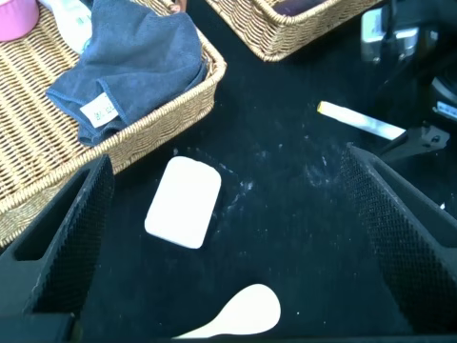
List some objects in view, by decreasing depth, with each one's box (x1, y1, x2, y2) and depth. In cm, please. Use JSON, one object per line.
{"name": "wicker basket", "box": [207, 0, 380, 62], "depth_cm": 37.9}
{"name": "white plastic bottle", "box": [40, 0, 92, 54], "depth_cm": 34.3}
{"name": "dark blue cloth", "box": [47, 0, 206, 146], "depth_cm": 32.0}
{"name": "white rectangular block", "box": [145, 156, 222, 249], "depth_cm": 30.1}
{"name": "white spoon", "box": [175, 284, 281, 338], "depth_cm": 28.7}

